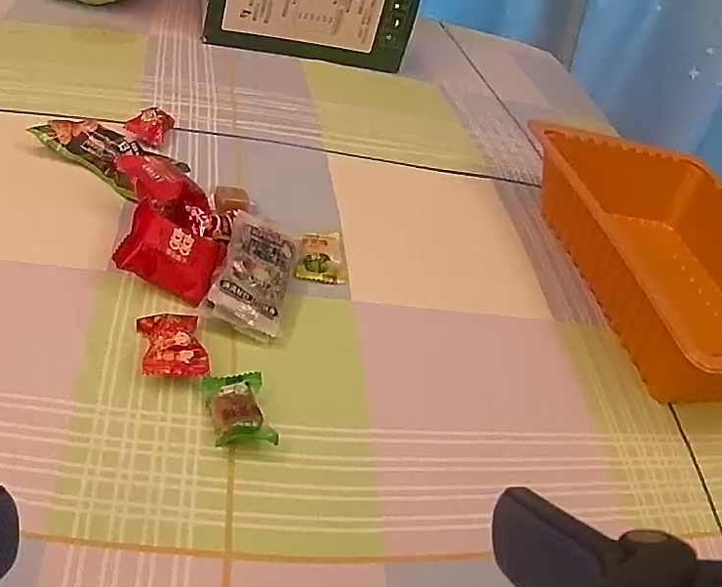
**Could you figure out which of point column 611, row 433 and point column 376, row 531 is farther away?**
Point column 611, row 433.

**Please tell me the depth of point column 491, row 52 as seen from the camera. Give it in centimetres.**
~89.4 cm.

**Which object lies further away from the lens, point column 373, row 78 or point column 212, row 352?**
Point column 373, row 78.

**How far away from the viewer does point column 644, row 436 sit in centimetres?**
~43.3 cm.

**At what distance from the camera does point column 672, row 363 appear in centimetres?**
~43.1 cm.

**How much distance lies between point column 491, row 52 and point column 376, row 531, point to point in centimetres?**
~72.1 cm.

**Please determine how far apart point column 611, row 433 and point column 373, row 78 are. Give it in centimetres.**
~43.3 cm.

